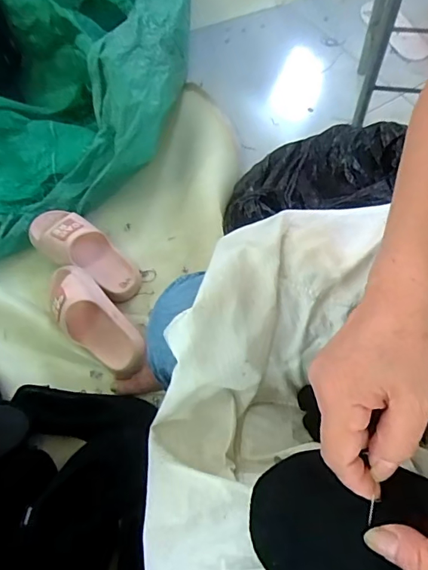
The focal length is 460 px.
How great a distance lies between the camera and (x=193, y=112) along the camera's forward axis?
1261 millimetres

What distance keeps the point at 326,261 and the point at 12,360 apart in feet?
2.20

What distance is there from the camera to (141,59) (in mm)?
1028

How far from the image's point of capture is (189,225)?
0.97 meters

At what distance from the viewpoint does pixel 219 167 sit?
0.97m

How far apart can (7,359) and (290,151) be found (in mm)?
665

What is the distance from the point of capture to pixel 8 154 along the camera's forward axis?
106.9 cm

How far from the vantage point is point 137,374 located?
81.7 cm

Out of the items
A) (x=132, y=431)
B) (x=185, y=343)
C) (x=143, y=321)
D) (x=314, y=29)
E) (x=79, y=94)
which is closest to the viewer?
(x=185, y=343)

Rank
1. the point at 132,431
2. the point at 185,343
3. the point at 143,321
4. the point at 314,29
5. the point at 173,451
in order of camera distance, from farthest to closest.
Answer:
the point at 314,29
the point at 143,321
the point at 132,431
the point at 173,451
the point at 185,343

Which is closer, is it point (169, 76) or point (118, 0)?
point (169, 76)

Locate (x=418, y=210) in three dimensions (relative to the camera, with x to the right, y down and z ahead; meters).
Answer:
(0.134, -0.049, 0.300)

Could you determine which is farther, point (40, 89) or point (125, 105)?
point (40, 89)

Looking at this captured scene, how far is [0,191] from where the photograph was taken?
1.03 meters

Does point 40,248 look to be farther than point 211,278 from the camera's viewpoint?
Yes

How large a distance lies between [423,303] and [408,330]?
0.02 meters

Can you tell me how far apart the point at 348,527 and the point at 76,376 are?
26.03 inches

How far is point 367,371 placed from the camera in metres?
0.26

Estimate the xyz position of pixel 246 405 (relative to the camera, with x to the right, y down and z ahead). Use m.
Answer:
(0.030, 0.112, 0.426)

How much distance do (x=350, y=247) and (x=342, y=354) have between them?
188 mm

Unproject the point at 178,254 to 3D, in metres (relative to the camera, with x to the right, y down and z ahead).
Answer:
(-0.074, -0.063, 0.956)

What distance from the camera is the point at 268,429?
42.0cm

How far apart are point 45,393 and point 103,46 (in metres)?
0.77
